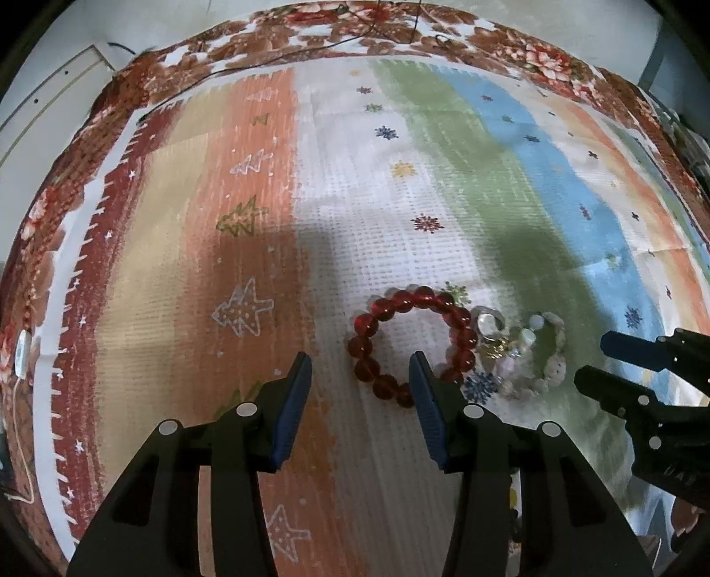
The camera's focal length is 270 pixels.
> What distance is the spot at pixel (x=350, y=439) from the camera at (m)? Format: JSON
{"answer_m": 0.129}
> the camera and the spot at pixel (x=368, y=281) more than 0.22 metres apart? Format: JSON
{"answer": false}
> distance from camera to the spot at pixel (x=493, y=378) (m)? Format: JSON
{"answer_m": 0.144}
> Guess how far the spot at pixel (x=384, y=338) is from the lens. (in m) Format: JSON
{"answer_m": 0.154}
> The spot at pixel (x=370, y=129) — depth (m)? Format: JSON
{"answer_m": 0.236}
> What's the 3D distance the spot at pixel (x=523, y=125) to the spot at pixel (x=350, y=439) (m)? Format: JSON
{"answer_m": 0.409}
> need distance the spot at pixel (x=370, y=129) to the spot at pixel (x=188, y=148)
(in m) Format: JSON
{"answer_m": 0.201}
